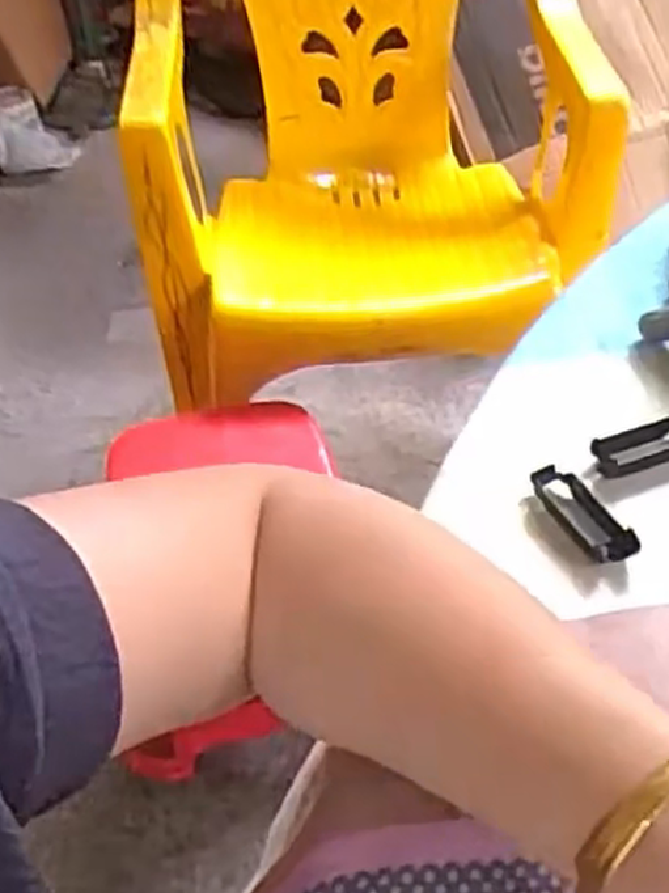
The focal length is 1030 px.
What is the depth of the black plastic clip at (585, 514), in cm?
40.4
